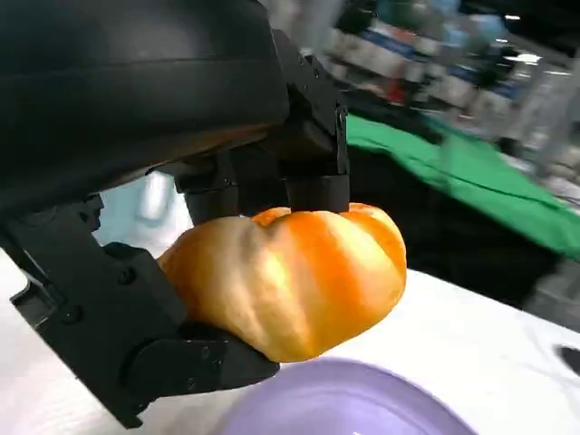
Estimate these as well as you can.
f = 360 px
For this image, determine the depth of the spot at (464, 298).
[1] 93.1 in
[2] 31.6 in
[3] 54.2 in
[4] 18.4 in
4
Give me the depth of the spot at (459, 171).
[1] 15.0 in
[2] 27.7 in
2
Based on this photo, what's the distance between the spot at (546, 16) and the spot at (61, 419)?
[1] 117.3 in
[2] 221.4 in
2
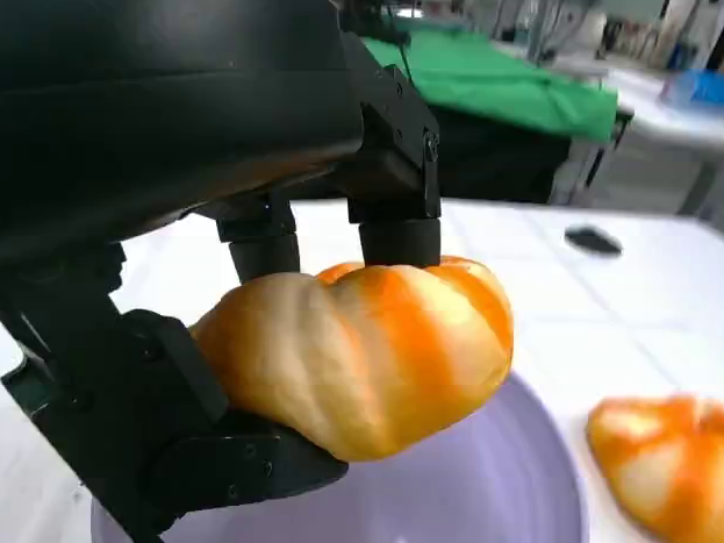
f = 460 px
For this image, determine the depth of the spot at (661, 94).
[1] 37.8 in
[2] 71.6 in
1
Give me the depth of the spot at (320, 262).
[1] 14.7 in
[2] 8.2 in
1
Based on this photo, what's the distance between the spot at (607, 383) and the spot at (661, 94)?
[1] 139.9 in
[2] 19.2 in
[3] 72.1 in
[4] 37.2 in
4
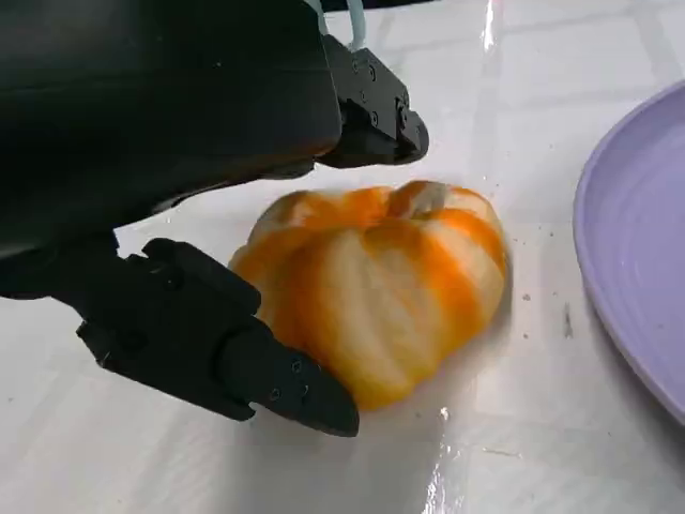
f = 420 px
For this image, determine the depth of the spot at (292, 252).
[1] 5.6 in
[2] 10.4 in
1
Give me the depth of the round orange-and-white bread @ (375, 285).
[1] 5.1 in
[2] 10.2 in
1
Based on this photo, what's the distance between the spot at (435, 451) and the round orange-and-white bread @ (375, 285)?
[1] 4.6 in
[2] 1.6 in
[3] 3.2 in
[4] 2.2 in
4
